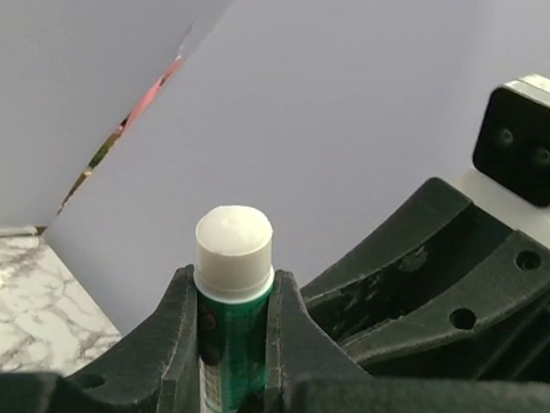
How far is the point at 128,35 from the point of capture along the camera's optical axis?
2.463 feet

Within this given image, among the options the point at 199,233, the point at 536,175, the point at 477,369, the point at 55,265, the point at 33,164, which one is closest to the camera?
the point at 199,233

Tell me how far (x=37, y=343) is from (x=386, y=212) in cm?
52.3

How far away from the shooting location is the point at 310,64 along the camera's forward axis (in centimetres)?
80.7

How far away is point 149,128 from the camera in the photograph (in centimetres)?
89.7

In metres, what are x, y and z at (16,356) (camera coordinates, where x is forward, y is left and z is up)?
(0.651, 0.330, -0.191)

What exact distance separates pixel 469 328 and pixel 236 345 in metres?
0.09

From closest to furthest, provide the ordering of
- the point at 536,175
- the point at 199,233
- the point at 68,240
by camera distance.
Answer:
the point at 199,233 → the point at 536,175 → the point at 68,240

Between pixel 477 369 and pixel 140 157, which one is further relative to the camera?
pixel 140 157

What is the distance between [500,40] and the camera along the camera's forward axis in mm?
722

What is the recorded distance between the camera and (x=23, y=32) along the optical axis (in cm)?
61.1

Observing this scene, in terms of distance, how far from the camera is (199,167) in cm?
86.6

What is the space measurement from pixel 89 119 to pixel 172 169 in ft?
0.51

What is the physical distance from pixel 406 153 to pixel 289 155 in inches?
6.97

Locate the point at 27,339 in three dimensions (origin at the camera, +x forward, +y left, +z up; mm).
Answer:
(690, 334, -179)

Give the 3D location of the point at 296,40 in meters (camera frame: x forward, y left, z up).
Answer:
(0.815, -0.033, 0.257)

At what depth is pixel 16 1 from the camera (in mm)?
575

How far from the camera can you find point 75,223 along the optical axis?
94.2cm

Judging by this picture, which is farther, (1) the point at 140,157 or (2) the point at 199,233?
(1) the point at 140,157

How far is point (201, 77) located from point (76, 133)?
0.22 meters

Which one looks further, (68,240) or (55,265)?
(68,240)

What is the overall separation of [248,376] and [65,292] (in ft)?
2.56

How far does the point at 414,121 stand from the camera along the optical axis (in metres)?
0.76
